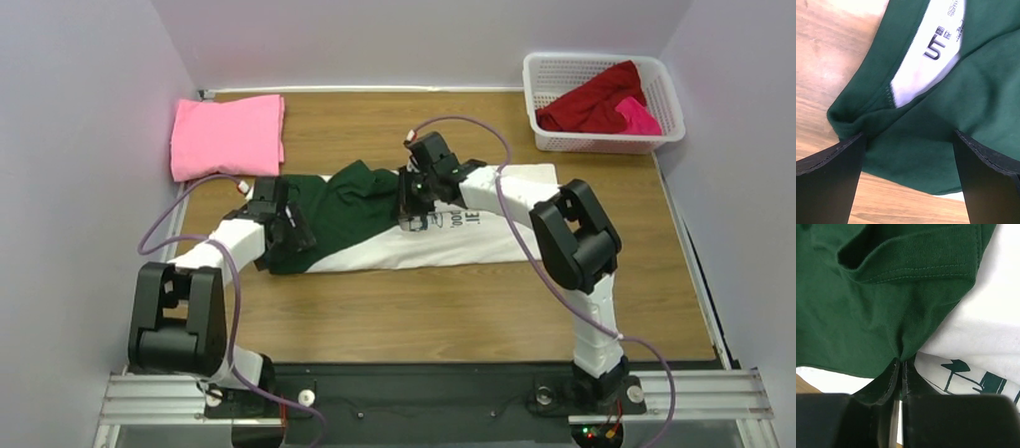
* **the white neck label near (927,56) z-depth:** 0.126 metres
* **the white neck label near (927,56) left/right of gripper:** Right
